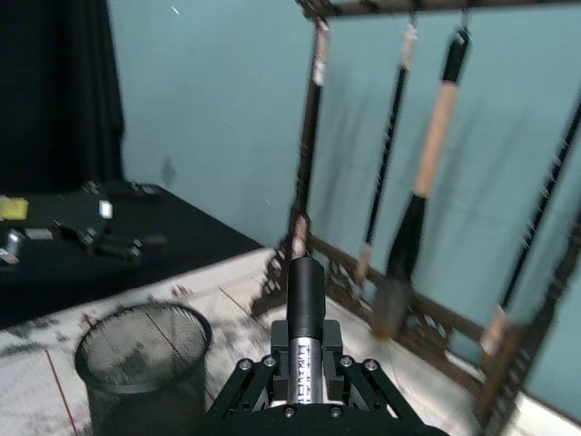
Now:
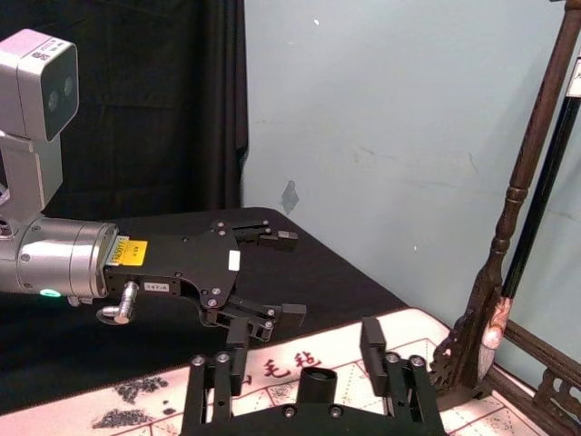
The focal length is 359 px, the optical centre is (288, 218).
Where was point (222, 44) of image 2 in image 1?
[85, 22]
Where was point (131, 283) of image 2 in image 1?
[14, 230]
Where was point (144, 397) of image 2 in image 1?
[38, 333]
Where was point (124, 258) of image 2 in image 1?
[7, 214]
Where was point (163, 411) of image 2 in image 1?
[57, 339]
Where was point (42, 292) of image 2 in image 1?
out of view
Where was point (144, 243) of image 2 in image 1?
[22, 200]
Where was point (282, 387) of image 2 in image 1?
[160, 311]
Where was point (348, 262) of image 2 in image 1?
[220, 222]
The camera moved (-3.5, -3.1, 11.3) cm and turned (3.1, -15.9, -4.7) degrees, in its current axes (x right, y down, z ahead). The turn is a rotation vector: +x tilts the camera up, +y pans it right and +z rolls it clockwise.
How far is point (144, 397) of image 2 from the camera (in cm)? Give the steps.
Match in image 1: (38, 333)
Lens distortion: small
Corrected for the turn = (38, 333) rotated by (-3.1, 15.9, 4.7) degrees = (154, 323)
Disparity in y = 323 − 397 = -74 px
Pixels from centre = 323 − 218 = 105 px
Depth = (focal length × move down − pixels from centre × move ahead) / disparity = (359 × (-3.1) − 105 × 11.3) / (-74) = (-1112.9 − 1186.5) / (-74) = -2299.4 / (-74) = 31.1 cm
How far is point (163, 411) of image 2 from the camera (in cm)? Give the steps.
Match in image 1: (57, 339)
Lens distortion: small
Corrected for the turn = (57, 339) rotated by (-3.1, 15.9, 4.7) degrees = (168, 331)
Disparity in y = 331 − 411 = -80 px
Pixels from centre = 331 − 218 = 113 px
Depth = (focal length × move down − pixels from centre × move ahead) / disparity = (359 × (-3.1) − 113 × 11.3) / (-80) = (-1112.9 − 1276.9) / (-80) = -2389.8 / (-80) = 29.9 cm
